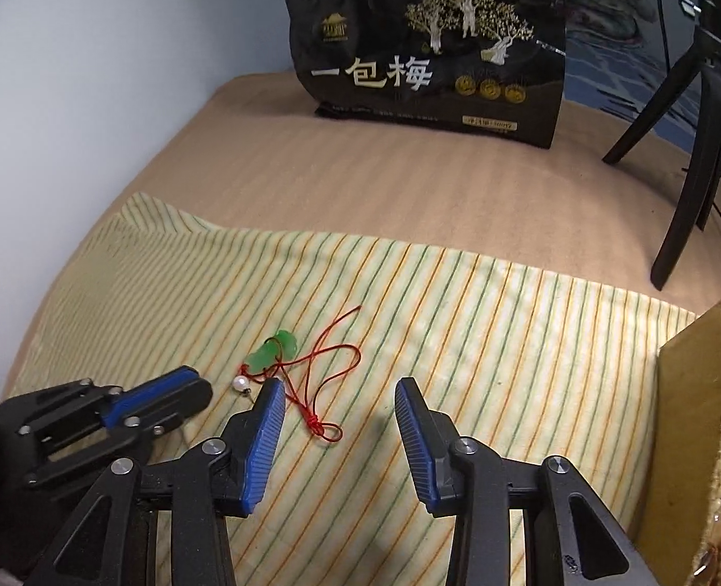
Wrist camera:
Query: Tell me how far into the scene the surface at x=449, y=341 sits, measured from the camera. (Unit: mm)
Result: ~144 millimeters.
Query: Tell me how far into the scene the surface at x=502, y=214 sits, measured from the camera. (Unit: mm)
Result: ~182 millimeters.
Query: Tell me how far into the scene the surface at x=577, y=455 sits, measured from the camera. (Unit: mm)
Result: ~103 millimeters.
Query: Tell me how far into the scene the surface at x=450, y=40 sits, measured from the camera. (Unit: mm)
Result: ~177 millimeters.
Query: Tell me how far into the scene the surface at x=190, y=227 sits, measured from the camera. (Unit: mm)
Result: ~220 millimeters.
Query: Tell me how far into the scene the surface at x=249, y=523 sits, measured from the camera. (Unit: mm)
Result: ~111 millimeters.
